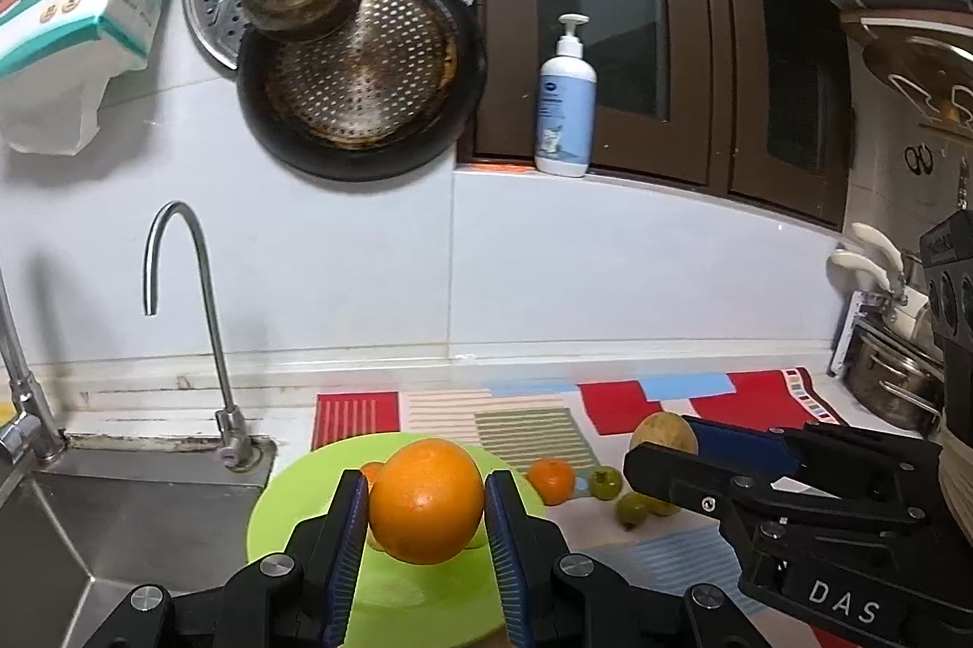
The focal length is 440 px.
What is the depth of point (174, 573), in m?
0.293
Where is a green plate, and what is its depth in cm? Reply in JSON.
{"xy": [408, 610], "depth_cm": 25.3}
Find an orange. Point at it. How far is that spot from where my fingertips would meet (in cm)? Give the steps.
Where the fingertips would meet: pixel (424, 485), depth ≈ 13.1 cm
Orange: pixel (424, 509), depth ≈ 11.0 cm
Forward = object depth - fingertip depth = 11.0 - 13.1 = -2.1 cm
Right of the fingertips ≈ 0.0 cm
Down from the fingertips ≈ 0.1 cm
Distance = √(forward² + right² + down²) = √((-2.1)² + 0.0² + 0.1²) = 2.1 cm
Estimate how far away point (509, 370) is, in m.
0.496
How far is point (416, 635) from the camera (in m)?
0.230
